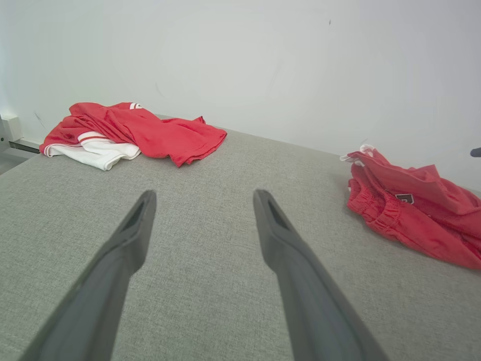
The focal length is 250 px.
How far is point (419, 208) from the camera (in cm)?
28.1
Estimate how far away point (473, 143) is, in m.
0.570
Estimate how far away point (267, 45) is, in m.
0.588
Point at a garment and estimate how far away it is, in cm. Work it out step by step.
Pixel: (182, 139)
Edges: (57, 124), (222, 141)
Span in pixels = √((222 − 57)² + (141 − 124)²) = 166 px
True span ≈ 27.8 cm
Distance = focal length × true span ÷ span in pixels = 250 × 27.8 ÷ 166 = 41.9 cm
